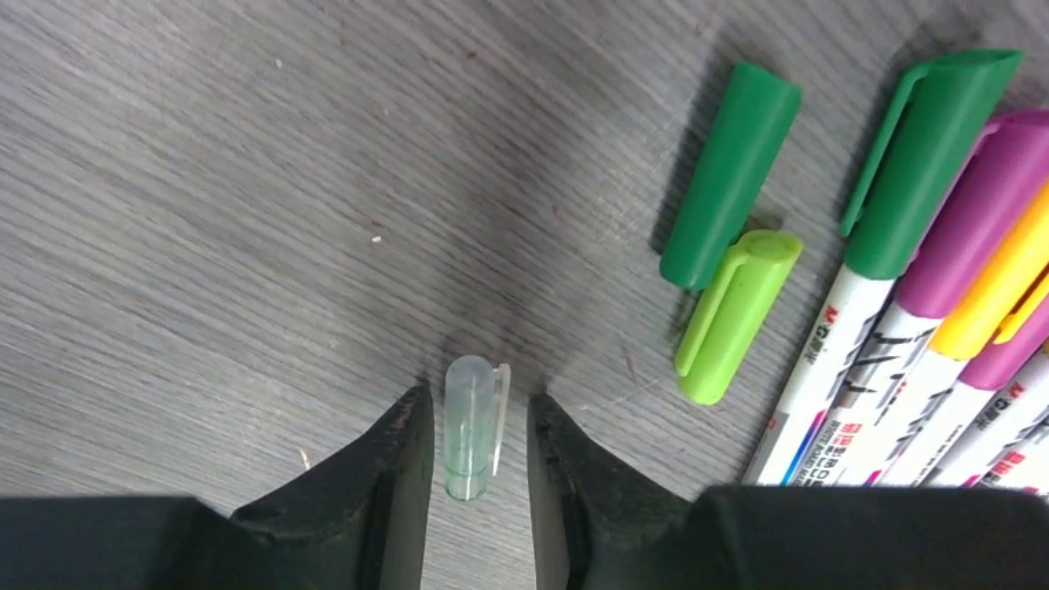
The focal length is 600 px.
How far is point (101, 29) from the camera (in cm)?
9.9
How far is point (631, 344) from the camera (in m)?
0.140
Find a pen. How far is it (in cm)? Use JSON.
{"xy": [950, 90], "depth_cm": 9.5}
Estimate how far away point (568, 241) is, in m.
0.124
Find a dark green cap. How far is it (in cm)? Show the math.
Pixel: (759, 102)
Endpoints: (688, 288), (772, 74)
Size in pixels = sqrt((772 - 688)^2 + (288 - 74)^2) = 230 px
Actual size ≈ 4.0 cm
Distance from the camera = focal length * actual size / size in pixels = 600 * 4.0 / 230 = 10.4 cm
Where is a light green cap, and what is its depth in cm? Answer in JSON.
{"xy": [759, 260], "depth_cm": 11.4}
